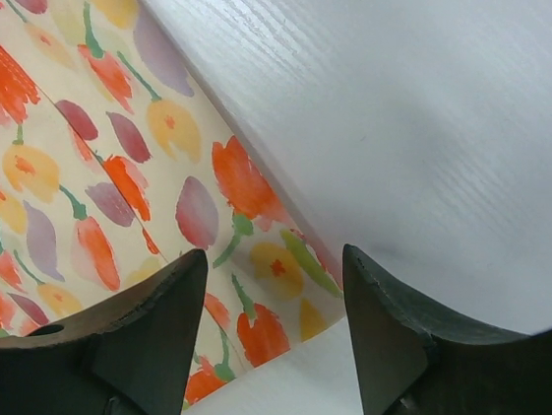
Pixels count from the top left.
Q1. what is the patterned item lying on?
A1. a pale, whitish surface

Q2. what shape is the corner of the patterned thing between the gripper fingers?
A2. it comes to a roughly square corner with straight edges.

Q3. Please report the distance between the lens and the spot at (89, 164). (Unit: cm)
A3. 18.3 cm or so.

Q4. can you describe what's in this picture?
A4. two dark gripper fingers are over the corner of a flat cream item with a red, orange, yellow and purple floral print, on a pale surface.

